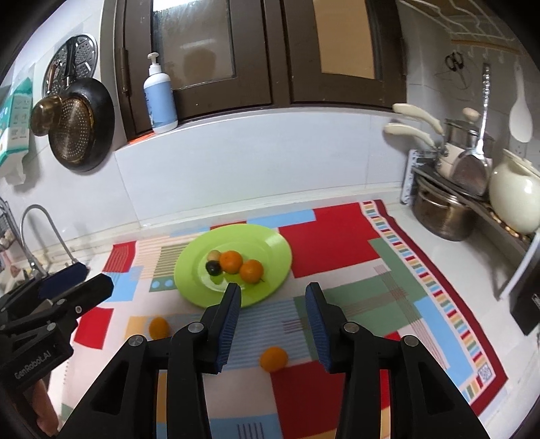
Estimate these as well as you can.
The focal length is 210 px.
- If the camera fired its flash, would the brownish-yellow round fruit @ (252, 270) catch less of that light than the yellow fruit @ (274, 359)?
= yes
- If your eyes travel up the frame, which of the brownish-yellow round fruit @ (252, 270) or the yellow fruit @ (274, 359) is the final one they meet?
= the brownish-yellow round fruit
